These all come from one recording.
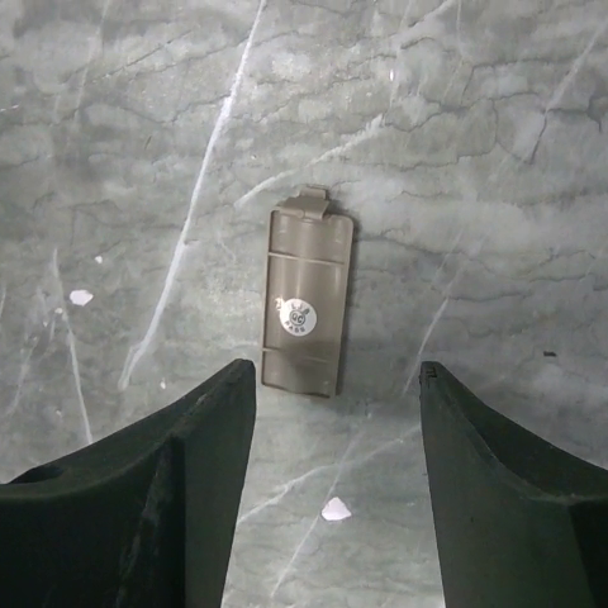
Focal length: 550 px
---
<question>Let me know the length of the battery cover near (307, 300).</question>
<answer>around 0.061 metres</answer>
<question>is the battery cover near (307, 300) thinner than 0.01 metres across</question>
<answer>Nope</answer>
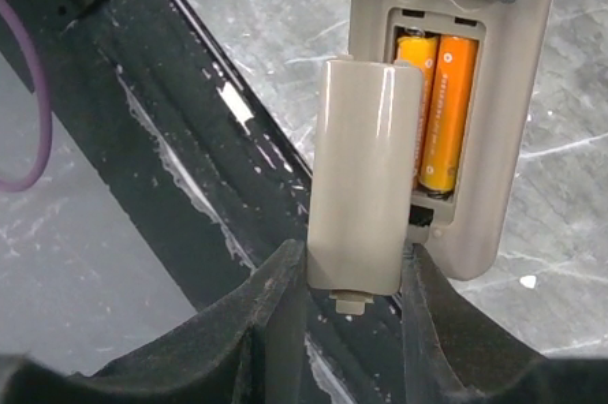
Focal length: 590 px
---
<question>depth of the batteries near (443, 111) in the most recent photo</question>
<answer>0.148 metres, roughly.</answer>
